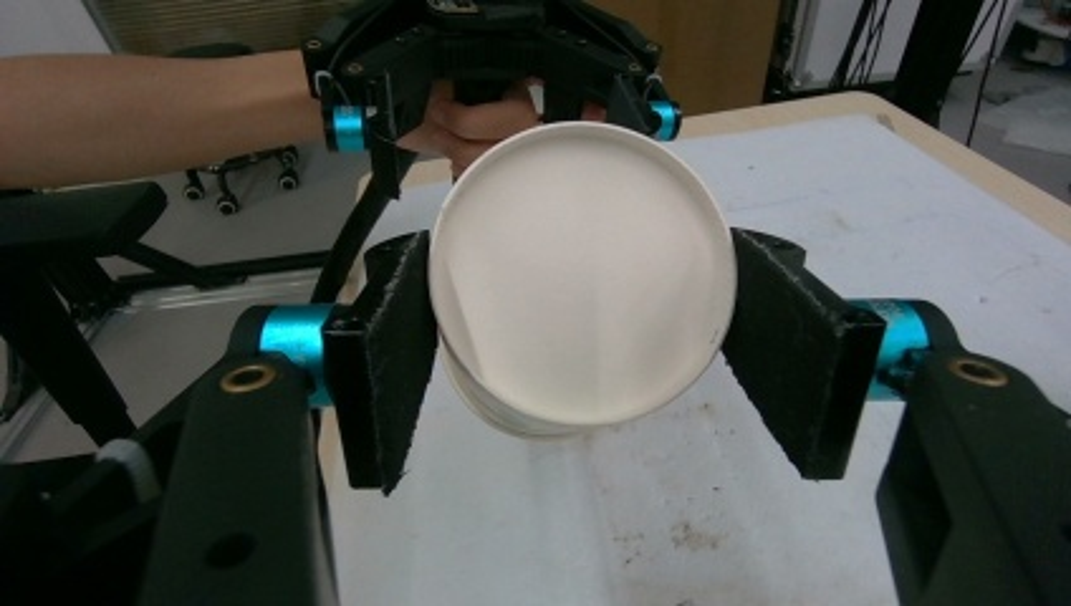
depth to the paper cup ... 10 centimetres
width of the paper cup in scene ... 5 centimetres
